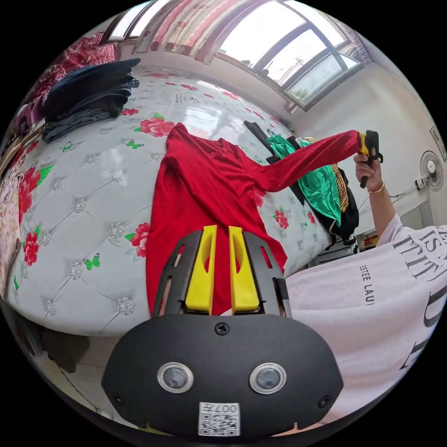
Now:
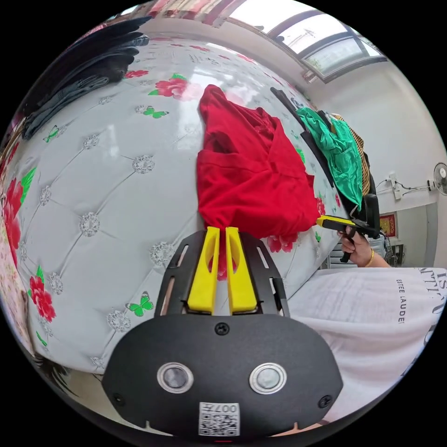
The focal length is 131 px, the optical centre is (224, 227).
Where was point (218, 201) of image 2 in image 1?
[160, 202]
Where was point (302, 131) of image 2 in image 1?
[270, 156]
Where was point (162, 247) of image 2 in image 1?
[117, 226]
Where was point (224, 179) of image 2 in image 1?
[170, 188]
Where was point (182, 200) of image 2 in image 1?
[137, 200]
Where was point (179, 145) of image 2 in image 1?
[144, 167]
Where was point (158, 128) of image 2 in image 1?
[133, 155]
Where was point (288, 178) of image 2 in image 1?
[235, 190]
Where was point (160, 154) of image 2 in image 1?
[130, 171]
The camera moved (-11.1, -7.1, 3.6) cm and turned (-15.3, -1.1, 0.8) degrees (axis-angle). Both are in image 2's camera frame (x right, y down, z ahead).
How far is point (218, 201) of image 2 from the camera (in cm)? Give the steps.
Match in image 1: (160, 202)
Lens distortion: too large to triangulate
Estimated depth: about 17.6 cm
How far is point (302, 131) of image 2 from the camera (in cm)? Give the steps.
Match in image 1: (270, 156)
Lens distortion: too large to triangulate
Estimated depth: about 42.1 cm
